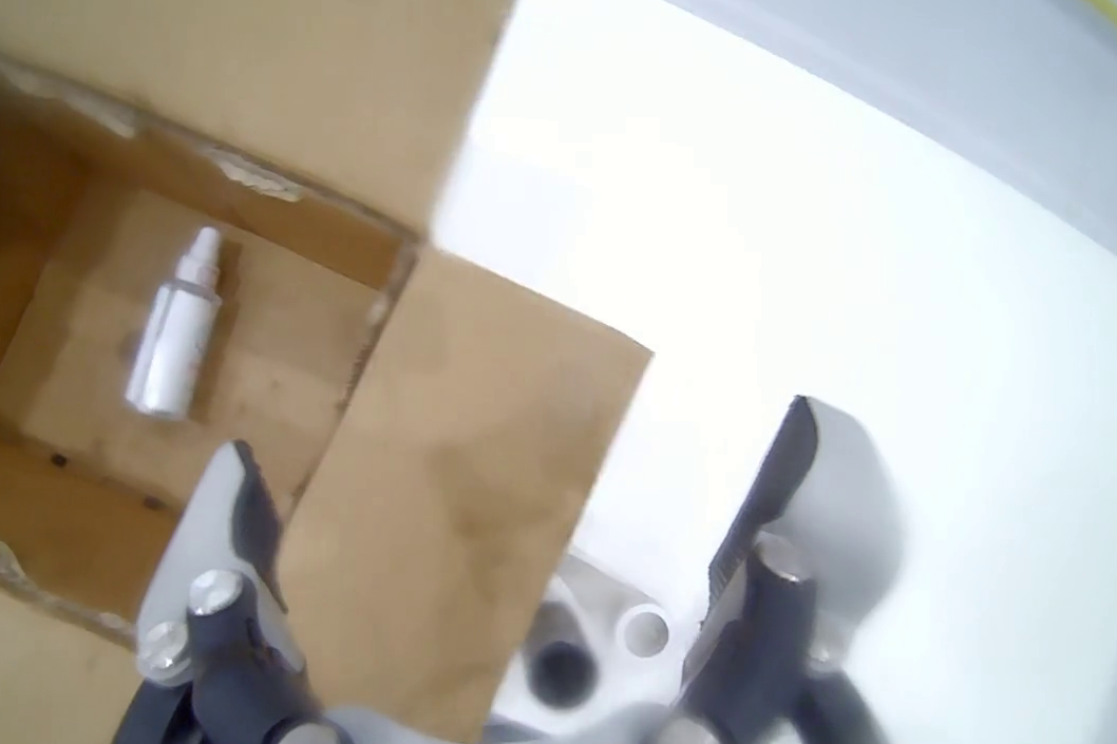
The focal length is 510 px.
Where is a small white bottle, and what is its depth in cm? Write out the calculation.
Position in the image: (184, 308)
Edge pixels: (153, 415), (208, 227)
Size in the image = √((208 − 153)² + (415 − 227)²) = 196 px
Actual size ≈ 13.5 cm
Distance = focal length × actual size ÷ size in the image = 510 × 13.5 ÷ 196 = 35.1 cm
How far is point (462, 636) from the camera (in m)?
0.23
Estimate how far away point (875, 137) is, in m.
0.42
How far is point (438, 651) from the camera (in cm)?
23.3
